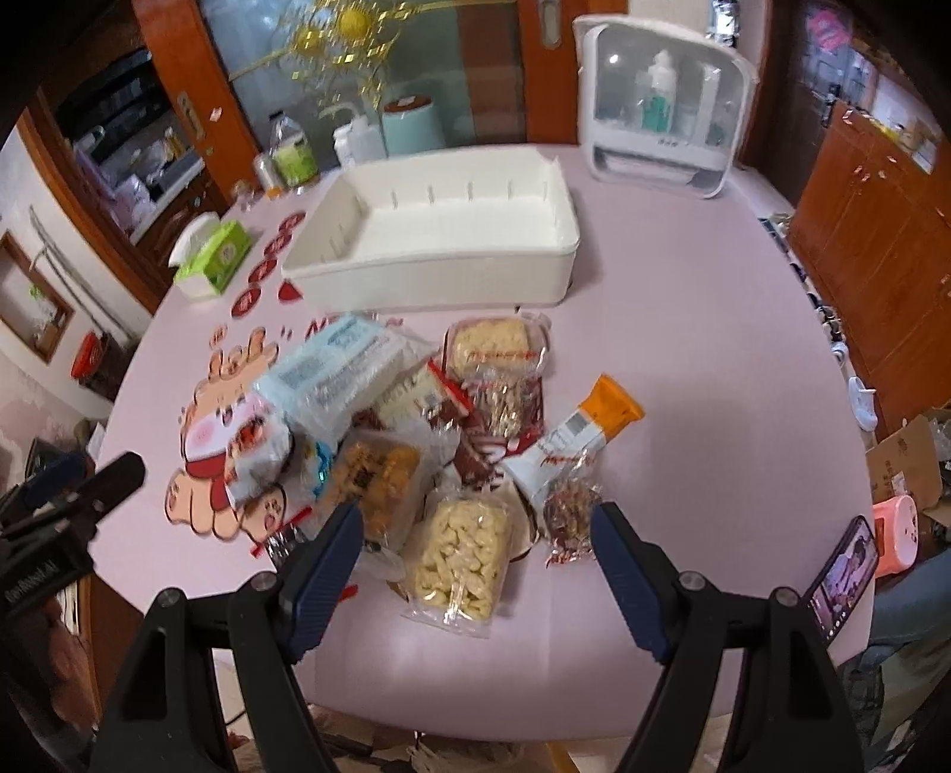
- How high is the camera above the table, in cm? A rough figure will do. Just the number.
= 30
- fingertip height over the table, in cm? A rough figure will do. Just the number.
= 16
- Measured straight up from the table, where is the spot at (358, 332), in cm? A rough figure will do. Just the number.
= 3
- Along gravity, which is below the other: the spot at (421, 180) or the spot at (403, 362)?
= spot at (403, 362)
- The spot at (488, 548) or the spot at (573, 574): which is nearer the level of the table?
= spot at (573, 574)
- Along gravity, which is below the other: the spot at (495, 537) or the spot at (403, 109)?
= spot at (495, 537)
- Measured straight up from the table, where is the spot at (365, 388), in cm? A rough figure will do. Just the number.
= 4
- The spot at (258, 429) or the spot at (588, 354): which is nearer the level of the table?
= spot at (588, 354)
